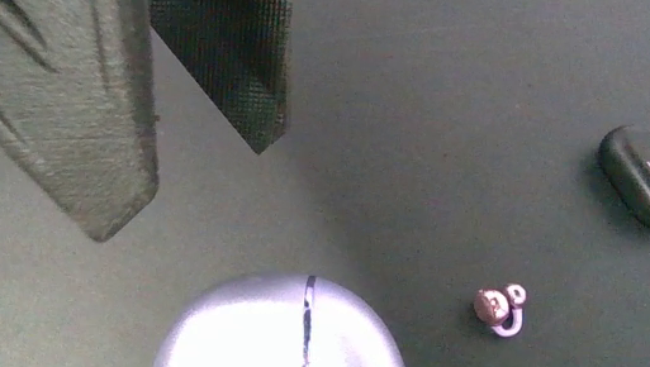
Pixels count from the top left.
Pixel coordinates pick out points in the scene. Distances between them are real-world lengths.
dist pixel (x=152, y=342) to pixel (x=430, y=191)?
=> Roughly 17.5 cm.
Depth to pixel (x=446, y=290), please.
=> Roughly 29.8 cm.
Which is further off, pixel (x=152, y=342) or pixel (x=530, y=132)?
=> Pixel (x=530, y=132).
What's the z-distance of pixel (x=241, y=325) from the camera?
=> Roughly 8.8 cm.
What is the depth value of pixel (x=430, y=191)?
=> Roughly 32.6 cm.
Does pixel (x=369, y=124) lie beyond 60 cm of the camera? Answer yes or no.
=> No.
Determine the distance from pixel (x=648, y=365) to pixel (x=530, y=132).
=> Roughly 14.4 cm.
